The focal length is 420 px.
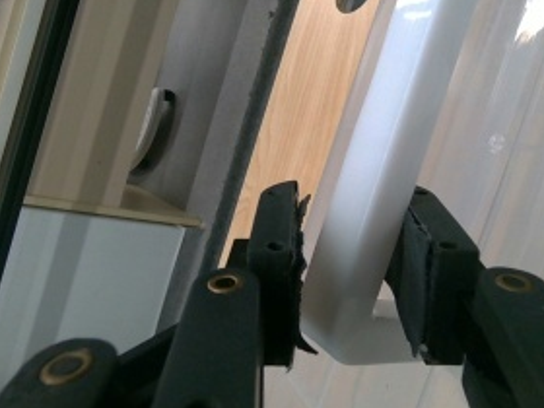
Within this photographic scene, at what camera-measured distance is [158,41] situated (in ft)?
4.508

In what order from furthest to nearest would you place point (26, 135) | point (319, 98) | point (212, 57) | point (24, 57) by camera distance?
1. point (212, 57)
2. point (24, 57)
3. point (26, 135)
4. point (319, 98)

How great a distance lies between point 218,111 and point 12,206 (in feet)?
2.962

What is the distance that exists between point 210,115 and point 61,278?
80.1cm

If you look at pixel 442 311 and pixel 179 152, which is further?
pixel 179 152

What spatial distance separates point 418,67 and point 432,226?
33 mm

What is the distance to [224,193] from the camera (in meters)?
1.572

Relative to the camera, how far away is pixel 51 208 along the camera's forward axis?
4.227ft

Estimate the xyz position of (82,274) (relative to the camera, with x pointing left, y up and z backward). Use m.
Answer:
(0.599, -0.224, -1.386)

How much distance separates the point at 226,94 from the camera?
1.660 m

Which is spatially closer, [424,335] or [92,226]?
[424,335]

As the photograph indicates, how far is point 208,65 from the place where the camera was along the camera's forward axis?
5.843ft

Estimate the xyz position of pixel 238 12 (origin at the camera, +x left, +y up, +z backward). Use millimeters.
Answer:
(135, 775, -1694)

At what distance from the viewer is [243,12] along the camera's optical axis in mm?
1665

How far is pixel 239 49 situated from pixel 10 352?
1274 millimetres

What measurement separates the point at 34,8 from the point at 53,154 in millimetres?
394

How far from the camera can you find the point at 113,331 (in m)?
1.505

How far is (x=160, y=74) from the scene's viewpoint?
6.801 feet

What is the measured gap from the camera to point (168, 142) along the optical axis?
1920 mm

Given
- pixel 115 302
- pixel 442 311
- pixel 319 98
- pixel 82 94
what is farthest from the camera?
pixel 115 302

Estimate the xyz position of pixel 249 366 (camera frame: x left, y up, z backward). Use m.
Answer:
(0.003, -0.021, -0.055)

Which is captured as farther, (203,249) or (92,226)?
(203,249)

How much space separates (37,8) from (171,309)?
3.480ft
